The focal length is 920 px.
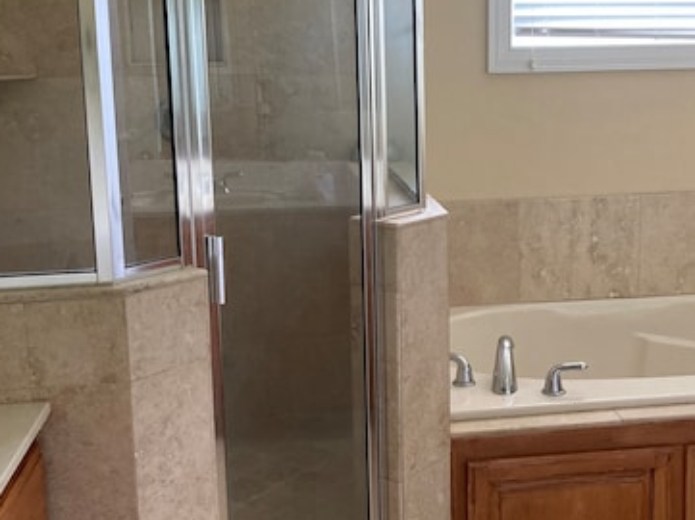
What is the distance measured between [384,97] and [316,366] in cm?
68

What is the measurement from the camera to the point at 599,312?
132 inches

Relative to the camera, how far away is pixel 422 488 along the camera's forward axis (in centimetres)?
234

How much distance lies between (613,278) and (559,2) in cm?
105

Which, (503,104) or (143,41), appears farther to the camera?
(503,104)

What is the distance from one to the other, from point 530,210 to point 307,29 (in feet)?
4.79

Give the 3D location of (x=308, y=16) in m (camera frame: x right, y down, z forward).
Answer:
(-0.09, -0.58, 2.19)

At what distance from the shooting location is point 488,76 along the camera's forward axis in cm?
328

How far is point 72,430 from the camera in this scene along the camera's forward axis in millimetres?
1688

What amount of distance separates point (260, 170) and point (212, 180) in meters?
0.25

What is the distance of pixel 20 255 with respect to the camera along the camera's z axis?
1948mm

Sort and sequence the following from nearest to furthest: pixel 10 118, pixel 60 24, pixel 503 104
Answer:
1. pixel 60 24
2. pixel 10 118
3. pixel 503 104

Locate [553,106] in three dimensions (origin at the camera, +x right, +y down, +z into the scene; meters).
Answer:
(0.76, -0.57, 3.32)

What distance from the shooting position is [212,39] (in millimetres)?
1959

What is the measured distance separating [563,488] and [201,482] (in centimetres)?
108

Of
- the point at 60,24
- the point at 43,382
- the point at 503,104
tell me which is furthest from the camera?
the point at 503,104

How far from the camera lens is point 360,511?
7.67 ft

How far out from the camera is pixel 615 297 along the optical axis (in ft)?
11.3

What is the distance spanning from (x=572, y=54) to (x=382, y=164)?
4.59 feet

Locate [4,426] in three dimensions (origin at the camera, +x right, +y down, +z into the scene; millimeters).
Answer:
(-557, 271, 1582)

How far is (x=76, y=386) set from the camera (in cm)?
167

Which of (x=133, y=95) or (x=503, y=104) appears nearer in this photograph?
(x=133, y=95)

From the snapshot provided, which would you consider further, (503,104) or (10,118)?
(503,104)
